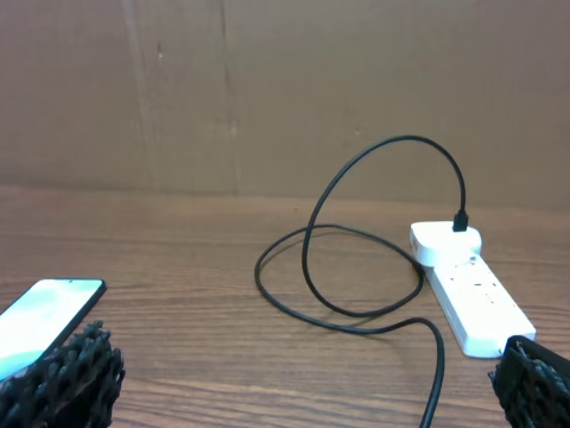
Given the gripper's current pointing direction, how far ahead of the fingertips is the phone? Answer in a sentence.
The axial distance from the jaws to the phone is 20.9 cm.
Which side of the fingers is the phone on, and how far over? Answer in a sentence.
Seen from the wrist camera, the phone is offset from the fingertips by 25.8 cm left.
